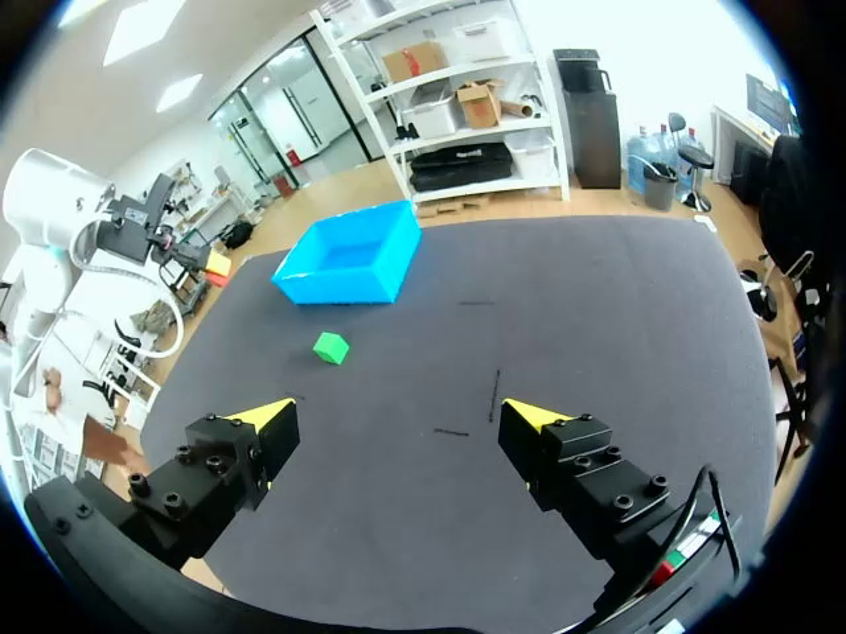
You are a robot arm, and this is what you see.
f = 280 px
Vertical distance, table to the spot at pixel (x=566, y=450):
182 millimeters
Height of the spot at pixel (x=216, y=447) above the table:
221 millimeters
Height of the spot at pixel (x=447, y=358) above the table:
0 millimeters
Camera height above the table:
266 millimeters
